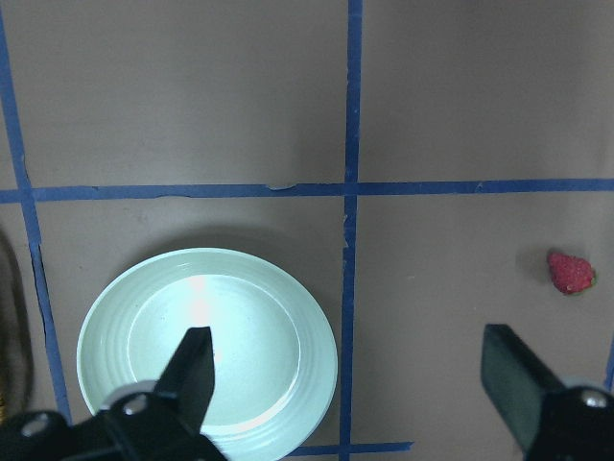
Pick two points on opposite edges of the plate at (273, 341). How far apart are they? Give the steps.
Actual size: about 19.3 cm
Edge pixels: (92, 307), (334, 389)
Size in the image = sqrt((334 - 92)^2 + (389 - 307)^2) = 256 px
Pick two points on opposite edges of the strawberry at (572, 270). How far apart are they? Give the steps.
Actual size: about 2.9 cm
Edge pixels: (569, 256), (577, 292)
Size in the image = sqrt((577 - 569)^2 + (292 - 256)^2) = 37 px
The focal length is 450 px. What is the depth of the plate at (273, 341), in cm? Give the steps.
Depth = focal length * actual size / size in the image = 450 * 19.3 / 256 = 33.9 cm
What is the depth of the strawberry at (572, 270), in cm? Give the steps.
Depth = focal length * actual size / size in the image = 450 * 2.9 / 37 = 35.3 cm
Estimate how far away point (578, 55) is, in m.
0.324
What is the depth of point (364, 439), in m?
0.402
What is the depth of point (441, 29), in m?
0.314
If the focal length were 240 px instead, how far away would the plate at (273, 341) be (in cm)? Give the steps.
Depth = focal length * actual size / size in the image = 240 * 19.3 / 256 = 18.1 cm
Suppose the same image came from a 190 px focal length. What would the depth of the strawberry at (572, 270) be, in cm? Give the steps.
Depth = focal length * actual size / size in the image = 190 * 2.9 / 37 = 14.9 cm
